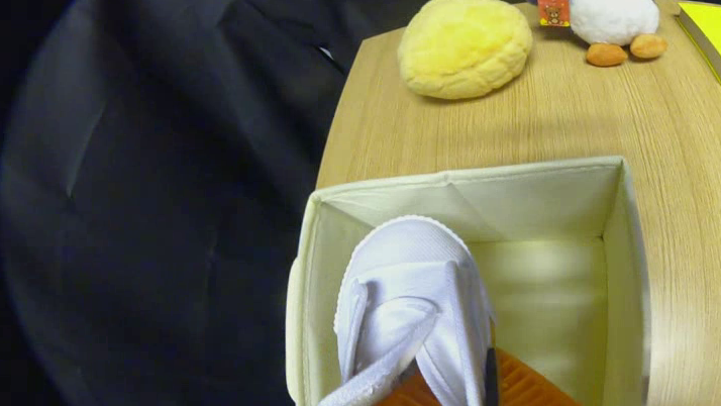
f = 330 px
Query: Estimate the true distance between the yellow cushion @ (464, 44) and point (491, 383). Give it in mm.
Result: 351mm
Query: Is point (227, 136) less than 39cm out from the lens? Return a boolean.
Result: False
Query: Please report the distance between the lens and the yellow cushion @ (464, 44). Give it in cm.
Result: Around 30.9cm.
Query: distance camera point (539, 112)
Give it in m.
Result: That's 0.329m.
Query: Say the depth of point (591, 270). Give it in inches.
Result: Approximately 8.9in.
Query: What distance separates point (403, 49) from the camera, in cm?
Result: The depth is 36.3cm.
